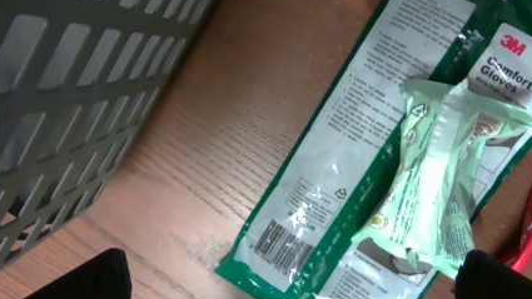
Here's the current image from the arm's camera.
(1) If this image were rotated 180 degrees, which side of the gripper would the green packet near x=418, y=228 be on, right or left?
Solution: left
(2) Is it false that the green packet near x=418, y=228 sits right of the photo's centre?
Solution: no
